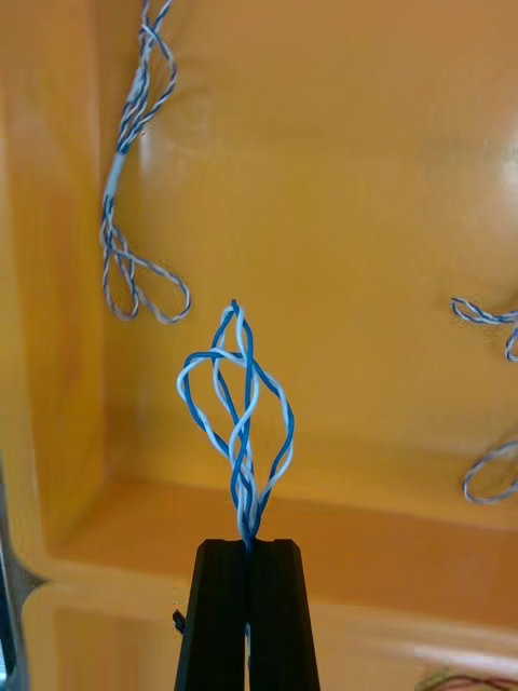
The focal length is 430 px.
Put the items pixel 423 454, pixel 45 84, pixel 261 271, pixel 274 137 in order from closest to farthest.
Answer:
1. pixel 45 84
2. pixel 274 137
3. pixel 261 271
4. pixel 423 454

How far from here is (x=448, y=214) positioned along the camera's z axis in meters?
0.201

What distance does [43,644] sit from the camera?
0.232 meters

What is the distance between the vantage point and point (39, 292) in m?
0.183

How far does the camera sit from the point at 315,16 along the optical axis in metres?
0.182

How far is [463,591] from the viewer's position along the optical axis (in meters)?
0.215

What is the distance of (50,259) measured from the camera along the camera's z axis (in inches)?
7.38

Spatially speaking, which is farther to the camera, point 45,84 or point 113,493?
point 113,493

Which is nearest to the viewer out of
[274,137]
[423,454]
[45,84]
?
[45,84]

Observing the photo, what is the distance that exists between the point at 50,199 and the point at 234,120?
0.091 metres

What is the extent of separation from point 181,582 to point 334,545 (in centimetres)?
8.5

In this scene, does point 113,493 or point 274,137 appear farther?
point 113,493

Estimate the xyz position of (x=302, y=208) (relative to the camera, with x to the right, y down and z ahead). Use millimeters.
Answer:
(26, -66, 207)

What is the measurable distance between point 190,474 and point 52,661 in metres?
0.125

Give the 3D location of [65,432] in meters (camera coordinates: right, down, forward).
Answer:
(-0.093, 0.044, 0.215)

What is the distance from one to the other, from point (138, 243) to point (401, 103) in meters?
0.141

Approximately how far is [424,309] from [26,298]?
0.187 meters

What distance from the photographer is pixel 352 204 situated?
20.4 centimetres

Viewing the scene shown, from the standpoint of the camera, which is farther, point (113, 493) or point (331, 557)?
point (113, 493)

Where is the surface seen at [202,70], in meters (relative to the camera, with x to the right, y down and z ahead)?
(-0.022, -0.125, 0.193)

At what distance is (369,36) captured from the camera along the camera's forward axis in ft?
0.596

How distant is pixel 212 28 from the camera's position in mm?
187

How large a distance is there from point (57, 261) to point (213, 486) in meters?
0.159
